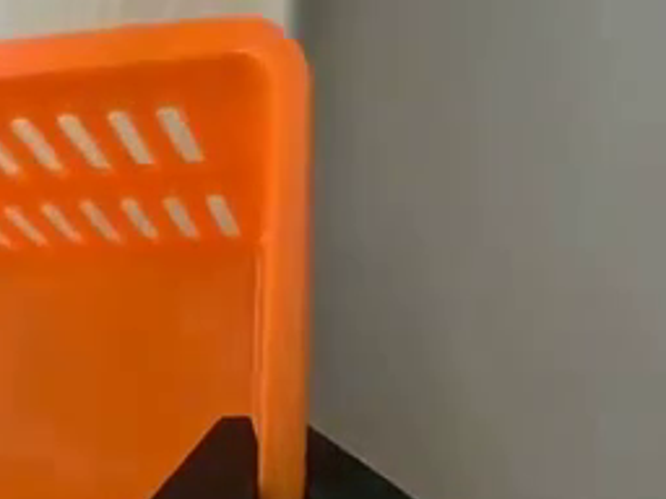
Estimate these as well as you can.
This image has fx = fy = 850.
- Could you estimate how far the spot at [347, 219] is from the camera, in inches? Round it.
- Approximately 8 in.
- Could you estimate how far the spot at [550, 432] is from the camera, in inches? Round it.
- Approximately 7 in.
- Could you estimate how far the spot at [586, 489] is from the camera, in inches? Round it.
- Approximately 7 in.
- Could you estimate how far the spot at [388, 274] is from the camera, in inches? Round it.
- Approximately 8 in.
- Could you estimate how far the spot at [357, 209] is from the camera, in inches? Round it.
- Approximately 8 in.
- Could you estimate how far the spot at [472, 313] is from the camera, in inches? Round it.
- Approximately 7 in.
